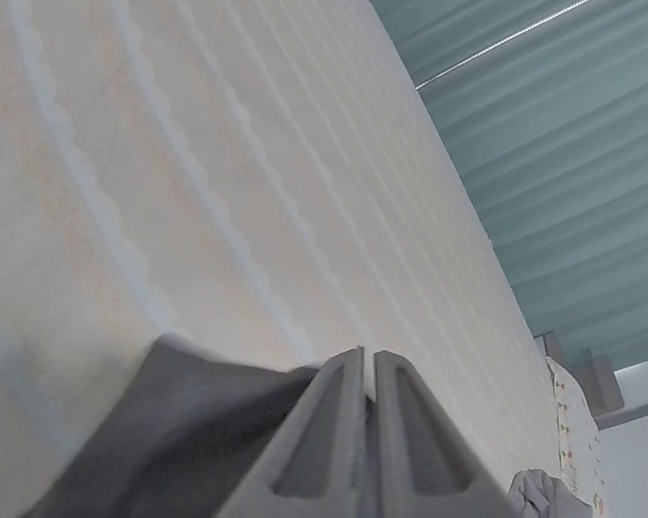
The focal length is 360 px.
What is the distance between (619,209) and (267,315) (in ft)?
5.067

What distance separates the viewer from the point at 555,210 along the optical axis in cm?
128.4

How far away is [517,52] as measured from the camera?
3.513 feet

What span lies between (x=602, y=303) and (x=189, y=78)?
1815 millimetres

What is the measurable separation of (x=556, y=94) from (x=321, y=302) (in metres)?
1.329

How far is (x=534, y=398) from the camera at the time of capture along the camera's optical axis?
0.887 metres

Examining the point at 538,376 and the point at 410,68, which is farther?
the point at 410,68

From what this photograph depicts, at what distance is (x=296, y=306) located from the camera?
0.939 feet

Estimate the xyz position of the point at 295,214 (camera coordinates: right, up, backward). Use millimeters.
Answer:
(-25, 39, -320)

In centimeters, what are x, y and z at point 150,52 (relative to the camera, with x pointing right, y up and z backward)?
(-13.4, 14.5, -22.6)

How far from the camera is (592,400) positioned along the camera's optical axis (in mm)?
1371

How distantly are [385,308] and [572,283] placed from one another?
1.435 metres

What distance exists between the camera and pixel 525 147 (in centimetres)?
122.4

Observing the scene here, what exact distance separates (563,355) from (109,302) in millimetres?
1924

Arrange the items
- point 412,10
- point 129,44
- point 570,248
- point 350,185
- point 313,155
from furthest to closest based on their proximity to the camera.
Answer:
point 570,248
point 412,10
point 350,185
point 313,155
point 129,44

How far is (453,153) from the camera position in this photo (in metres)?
1.360

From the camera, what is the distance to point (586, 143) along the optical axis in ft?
3.639

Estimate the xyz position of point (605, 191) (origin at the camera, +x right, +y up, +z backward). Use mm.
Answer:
(1124, 220, -1160)

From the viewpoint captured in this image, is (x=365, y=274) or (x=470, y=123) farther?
(x=470, y=123)

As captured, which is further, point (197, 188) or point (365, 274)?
point (365, 274)

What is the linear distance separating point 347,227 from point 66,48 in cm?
29.7

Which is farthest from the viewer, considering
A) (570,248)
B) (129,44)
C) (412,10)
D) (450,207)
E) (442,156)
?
(570,248)

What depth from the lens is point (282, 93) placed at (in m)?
0.360
